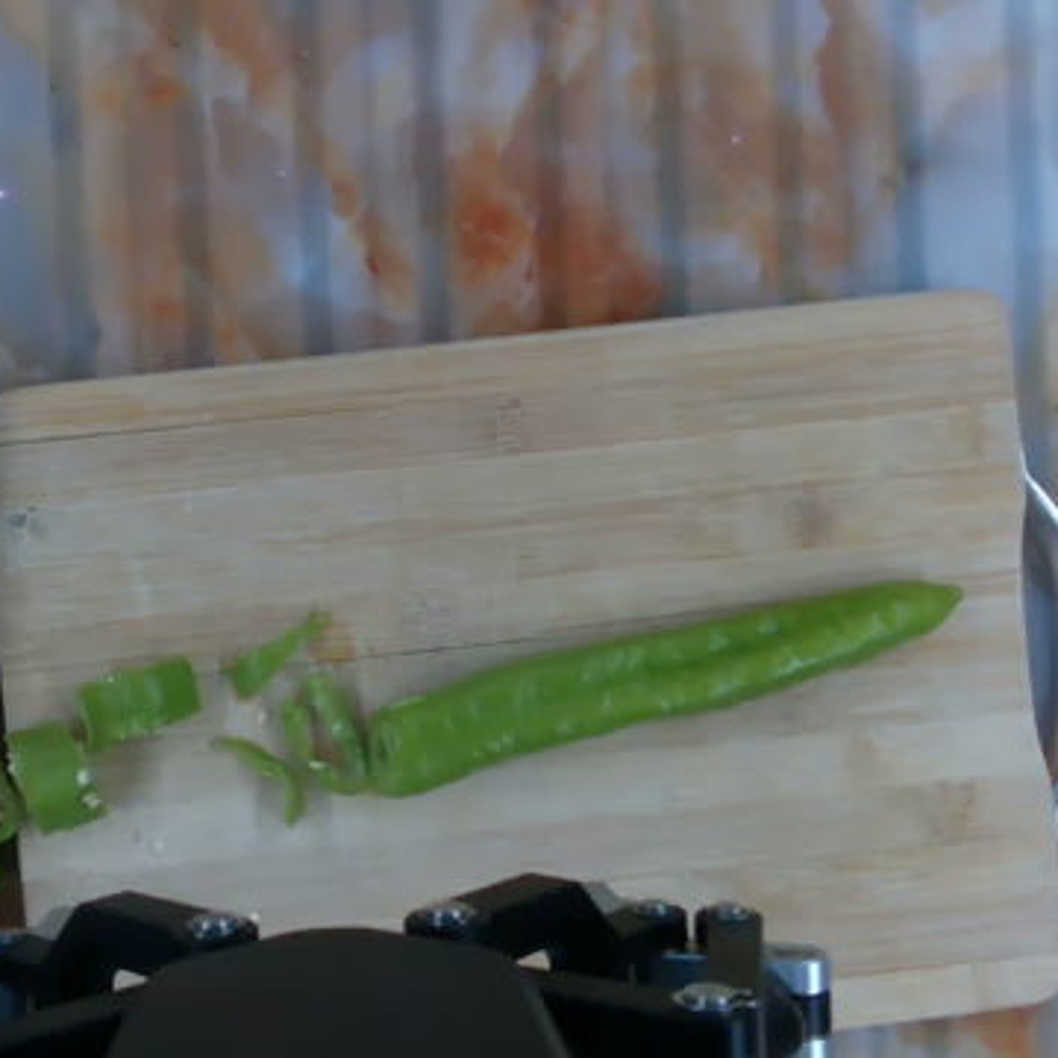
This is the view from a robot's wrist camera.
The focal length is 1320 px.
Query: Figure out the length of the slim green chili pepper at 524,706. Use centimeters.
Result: 19.4 centimeters
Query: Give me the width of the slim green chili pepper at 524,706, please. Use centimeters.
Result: 2.5 centimeters
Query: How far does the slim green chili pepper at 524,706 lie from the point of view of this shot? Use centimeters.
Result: 40.8 centimeters
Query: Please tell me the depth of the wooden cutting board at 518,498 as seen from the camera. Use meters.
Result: 0.432 meters
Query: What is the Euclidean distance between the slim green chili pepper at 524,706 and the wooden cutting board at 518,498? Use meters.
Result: 0.069 meters
